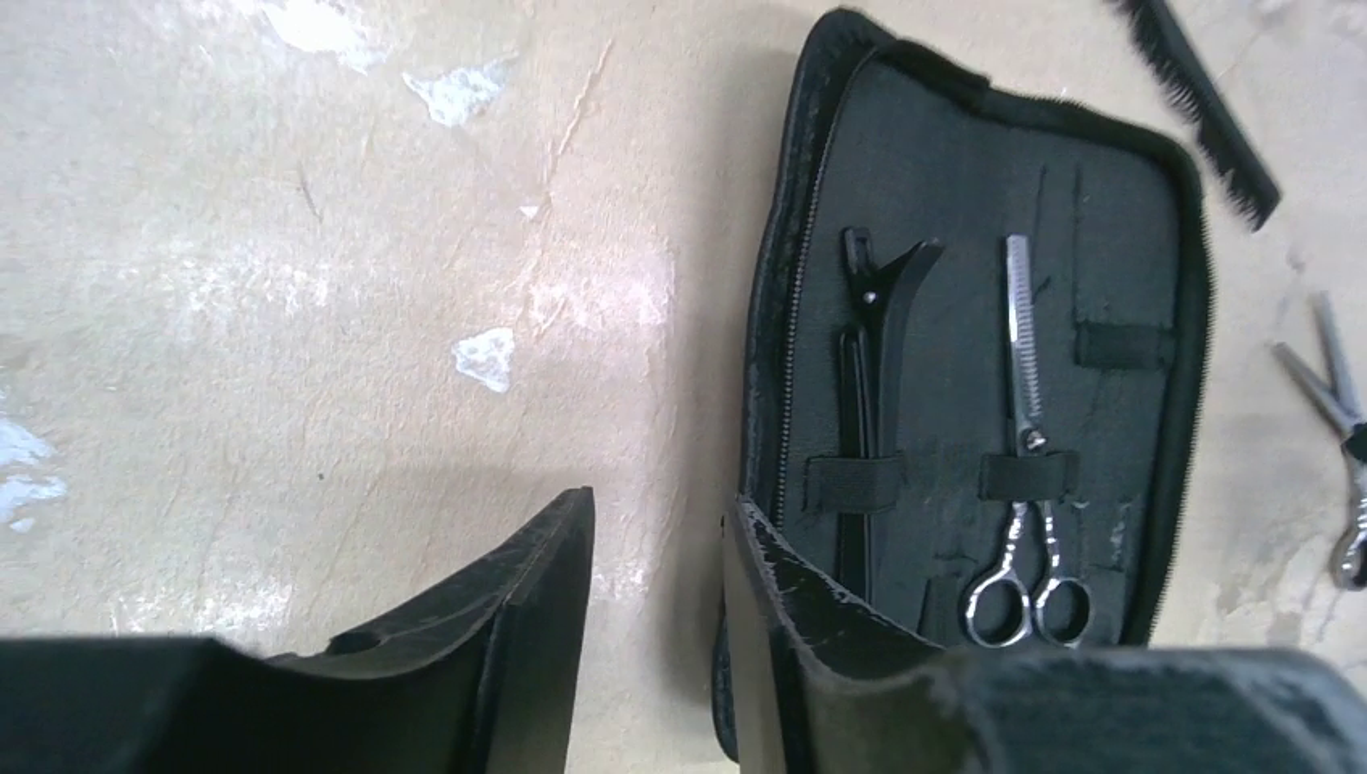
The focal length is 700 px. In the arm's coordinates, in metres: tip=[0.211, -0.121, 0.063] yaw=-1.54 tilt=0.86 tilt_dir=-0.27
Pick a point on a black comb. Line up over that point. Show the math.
Black comb: pixel (1240, 165)
Spot straight below the gripper: (600, 470)
Gap right in the image ≈ 0.266 m
Gap up in the image ≈ 0.116 m
Image right, in the arm's axes = (cos(yaw), sin(yaw)) = (cos(-1.54), sin(-1.54)) = (0.031, -1.000)
Image up, in the arm's axes = (-sin(yaw), cos(yaw)) = (1.000, 0.031)
Move = gap right × image right + gap up × image up = 0.266 × (0.031, -1.000) + 0.116 × (1.000, 0.031) = (0.124, -0.262) m
Goal = tip + move = (0.211, -0.121) + (0.124, -0.262) = (0.335, -0.383) m
Length of the move = √(0.124² + (-0.262)²) = 0.290 m
Lined up already (within 0.02 m)? 0.290 ≥ 0.02, so no
